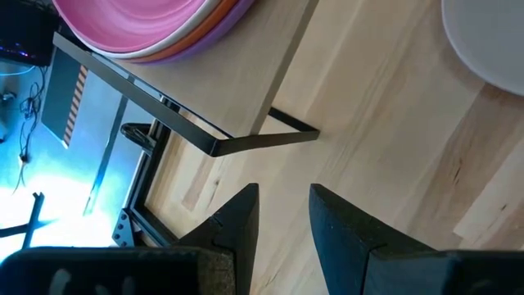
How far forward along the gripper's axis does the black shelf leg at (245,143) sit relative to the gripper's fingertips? 6.1 centimetres
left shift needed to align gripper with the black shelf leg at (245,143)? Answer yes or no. yes
